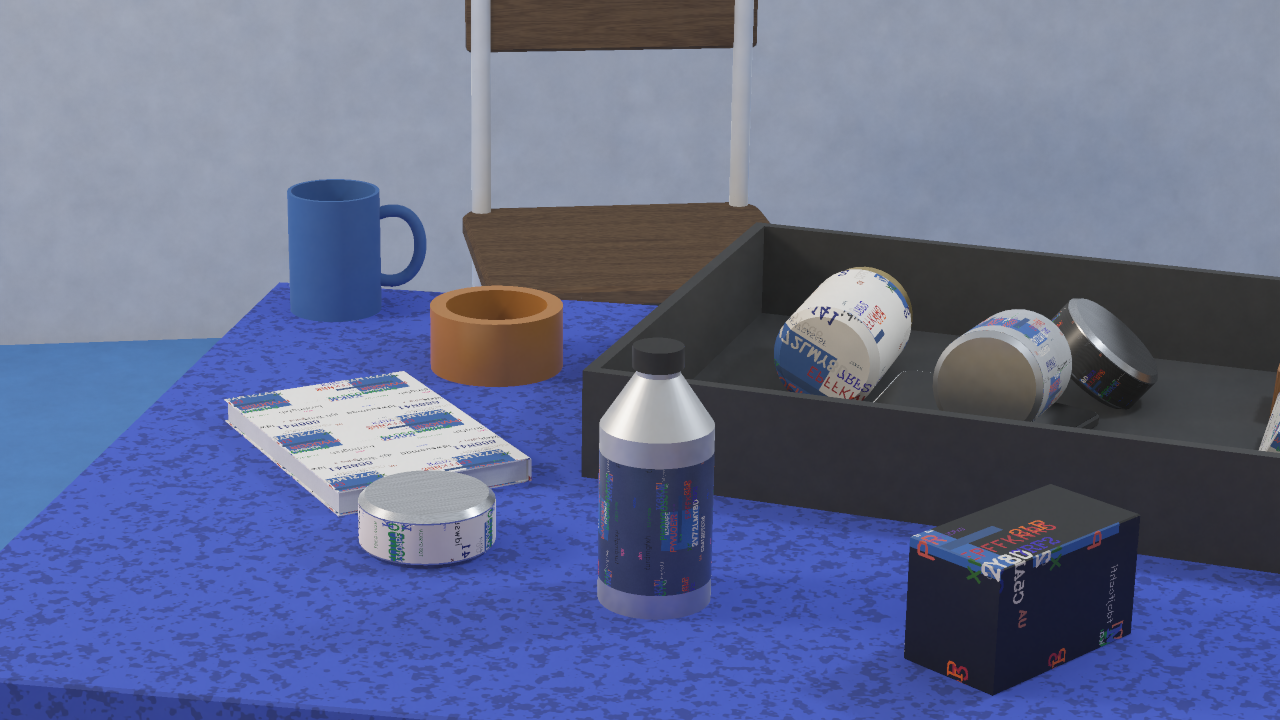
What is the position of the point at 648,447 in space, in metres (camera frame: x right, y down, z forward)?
(0.005, 0.050, 1.480)

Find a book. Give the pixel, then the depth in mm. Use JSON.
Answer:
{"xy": [370, 436], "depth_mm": 1753}

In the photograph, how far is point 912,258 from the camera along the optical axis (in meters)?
2.025

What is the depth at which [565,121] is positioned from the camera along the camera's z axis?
4.647 meters

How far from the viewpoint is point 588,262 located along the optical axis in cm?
351.9

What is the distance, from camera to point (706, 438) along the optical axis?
4.903 ft

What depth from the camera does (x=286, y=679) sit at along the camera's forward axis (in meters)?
1.430

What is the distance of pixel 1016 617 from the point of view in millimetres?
1420

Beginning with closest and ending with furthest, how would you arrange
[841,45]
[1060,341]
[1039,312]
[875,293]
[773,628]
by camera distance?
[773,628] → [1060,341] → [875,293] → [1039,312] → [841,45]

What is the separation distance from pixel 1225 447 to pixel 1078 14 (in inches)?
128.08

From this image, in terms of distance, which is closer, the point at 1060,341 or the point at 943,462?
the point at 943,462

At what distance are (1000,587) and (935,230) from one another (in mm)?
3460

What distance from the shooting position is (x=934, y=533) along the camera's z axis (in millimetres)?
1447

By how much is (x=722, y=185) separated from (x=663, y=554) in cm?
326.2

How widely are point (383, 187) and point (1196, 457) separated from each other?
3.168 meters

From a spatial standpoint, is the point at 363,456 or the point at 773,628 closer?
the point at 773,628

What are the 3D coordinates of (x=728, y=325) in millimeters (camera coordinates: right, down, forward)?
(68, -27, 1994)

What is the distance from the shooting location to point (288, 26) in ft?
14.812
